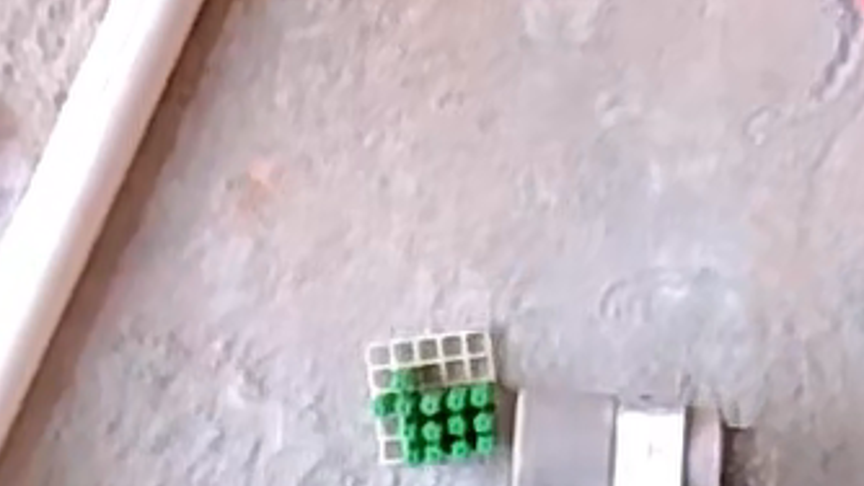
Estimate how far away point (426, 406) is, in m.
0.464
